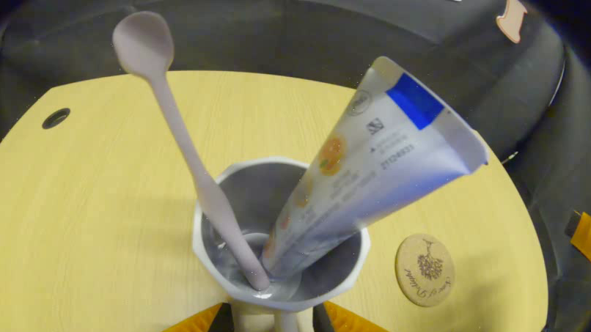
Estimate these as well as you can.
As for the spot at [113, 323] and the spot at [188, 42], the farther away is the spot at [188, 42].
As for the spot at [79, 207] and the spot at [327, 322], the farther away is the spot at [79, 207].
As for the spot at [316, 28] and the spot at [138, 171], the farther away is the spot at [316, 28].
